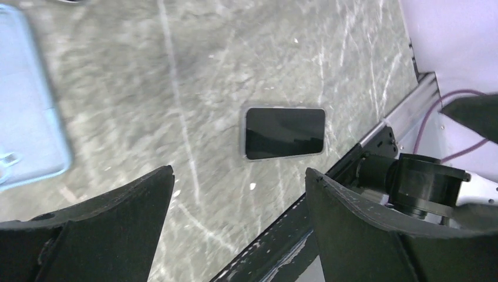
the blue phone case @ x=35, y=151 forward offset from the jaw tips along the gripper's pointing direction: 0.061 metres
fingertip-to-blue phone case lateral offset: left: 0.196 metres
